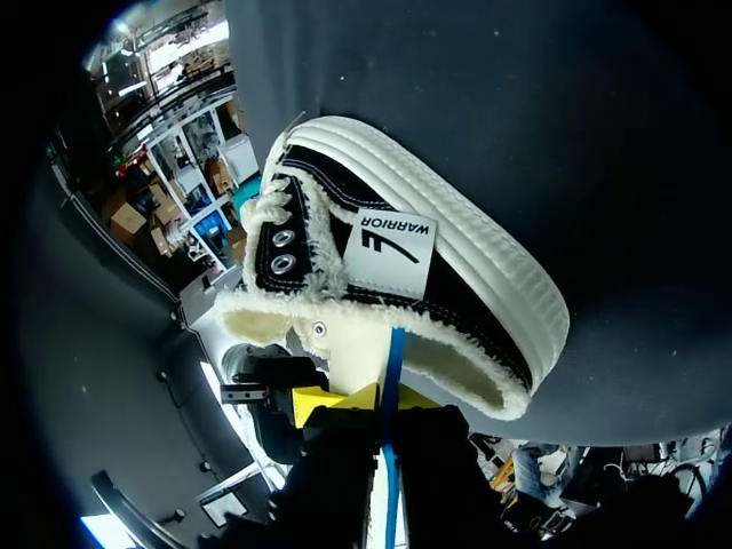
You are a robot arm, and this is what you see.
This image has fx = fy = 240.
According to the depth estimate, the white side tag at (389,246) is 95 mm from the camera.
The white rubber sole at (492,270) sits 89 mm from the camera.
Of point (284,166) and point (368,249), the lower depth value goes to point (368,249).
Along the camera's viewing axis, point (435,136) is 95 mm out.
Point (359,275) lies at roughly 94 mm from the camera.
